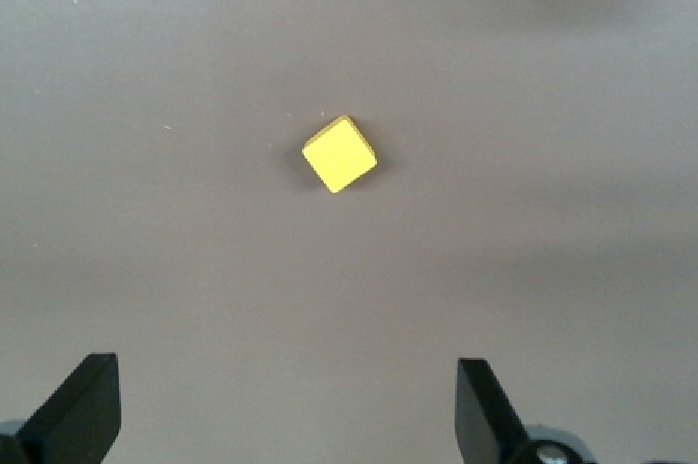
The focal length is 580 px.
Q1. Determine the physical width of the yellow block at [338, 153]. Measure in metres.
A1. about 0.057 m

